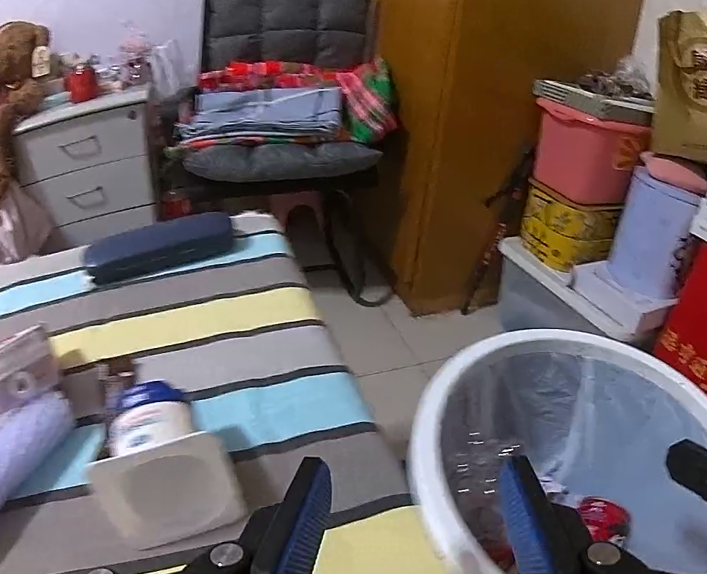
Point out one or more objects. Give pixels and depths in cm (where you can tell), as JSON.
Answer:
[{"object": "blue label", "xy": [150, 425], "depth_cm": 17.6}, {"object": "lavender rolled cloth", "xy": [4, 472]}, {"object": "small pink-and-white box", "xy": [19, 363]}, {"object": "dark blue case", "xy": [158, 248], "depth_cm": 36.8}]

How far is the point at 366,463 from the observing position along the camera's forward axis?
0.219m

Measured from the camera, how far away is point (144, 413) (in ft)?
0.597

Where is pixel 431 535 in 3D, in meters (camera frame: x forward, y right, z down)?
(0.182, 0.034, 0.114)

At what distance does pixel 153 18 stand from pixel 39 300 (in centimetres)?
123.6

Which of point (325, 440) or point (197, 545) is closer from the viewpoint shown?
point (197, 545)

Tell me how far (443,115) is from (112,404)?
83.3cm

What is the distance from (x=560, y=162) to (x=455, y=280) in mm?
413

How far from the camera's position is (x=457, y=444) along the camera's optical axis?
242 millimetres

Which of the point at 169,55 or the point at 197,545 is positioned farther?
the point at 169,55

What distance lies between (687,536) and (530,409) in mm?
164

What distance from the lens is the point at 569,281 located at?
0.905m

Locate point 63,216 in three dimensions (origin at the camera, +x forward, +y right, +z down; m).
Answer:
(0.993, -0.763, -0.209)

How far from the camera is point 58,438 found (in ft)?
0.680

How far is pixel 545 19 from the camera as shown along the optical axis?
2.607 ft

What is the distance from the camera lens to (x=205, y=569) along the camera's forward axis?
0.216ft

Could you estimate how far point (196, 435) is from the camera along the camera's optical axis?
161 mm

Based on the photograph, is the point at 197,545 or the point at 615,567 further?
the point at 197,545
